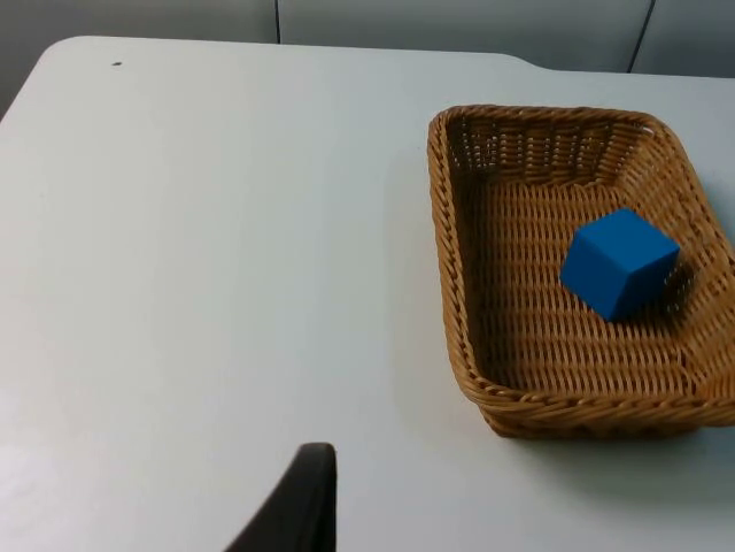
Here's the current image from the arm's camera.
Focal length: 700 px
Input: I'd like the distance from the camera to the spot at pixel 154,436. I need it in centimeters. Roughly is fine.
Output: 44 cm
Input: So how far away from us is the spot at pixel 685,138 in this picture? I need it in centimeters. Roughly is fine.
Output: 68 cm
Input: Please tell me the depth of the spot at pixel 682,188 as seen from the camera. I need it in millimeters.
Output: 536 mm
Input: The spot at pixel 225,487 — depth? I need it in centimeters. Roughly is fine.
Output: 42 cm
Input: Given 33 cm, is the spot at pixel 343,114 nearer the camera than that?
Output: No
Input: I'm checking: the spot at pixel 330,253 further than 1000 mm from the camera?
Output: No
